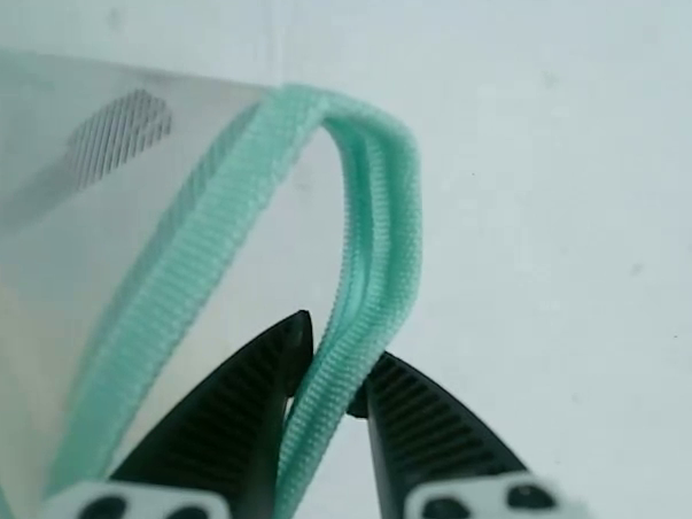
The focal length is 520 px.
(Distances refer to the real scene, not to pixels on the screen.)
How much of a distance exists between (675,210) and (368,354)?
0.221m

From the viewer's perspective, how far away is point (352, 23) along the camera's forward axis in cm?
21.7

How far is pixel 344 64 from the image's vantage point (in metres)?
0.218

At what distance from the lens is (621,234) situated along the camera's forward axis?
0.818 feet

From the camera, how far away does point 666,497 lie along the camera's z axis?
0.263 m

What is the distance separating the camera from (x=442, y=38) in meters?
0.224

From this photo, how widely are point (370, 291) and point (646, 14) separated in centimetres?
22.2

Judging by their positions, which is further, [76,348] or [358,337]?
[76,348]

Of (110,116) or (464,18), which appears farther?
(464,18)

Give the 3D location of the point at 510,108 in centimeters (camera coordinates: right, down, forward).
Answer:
(7.3, -6.8, 23.4)

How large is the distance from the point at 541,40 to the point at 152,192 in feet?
0.591

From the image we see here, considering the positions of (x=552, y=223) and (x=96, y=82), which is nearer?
(x=96, y=82)

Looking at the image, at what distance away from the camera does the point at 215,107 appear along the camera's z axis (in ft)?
0.574

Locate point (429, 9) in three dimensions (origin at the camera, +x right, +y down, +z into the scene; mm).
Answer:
(36, -106, 222)

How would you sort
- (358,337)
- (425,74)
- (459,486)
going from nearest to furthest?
(459,486) < (358,337) < (425,74)

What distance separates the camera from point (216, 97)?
0.609 feet

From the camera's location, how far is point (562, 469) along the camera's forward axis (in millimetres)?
250

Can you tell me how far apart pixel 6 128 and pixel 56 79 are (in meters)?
0.021

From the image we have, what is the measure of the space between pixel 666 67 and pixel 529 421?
0.585 ft

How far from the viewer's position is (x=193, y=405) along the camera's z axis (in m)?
0.083

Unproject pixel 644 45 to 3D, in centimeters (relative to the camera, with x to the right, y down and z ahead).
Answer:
(13.9, -9.9, 24.3)

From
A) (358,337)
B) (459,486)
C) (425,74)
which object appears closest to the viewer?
(459,486)

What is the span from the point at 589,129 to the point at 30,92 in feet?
0.741
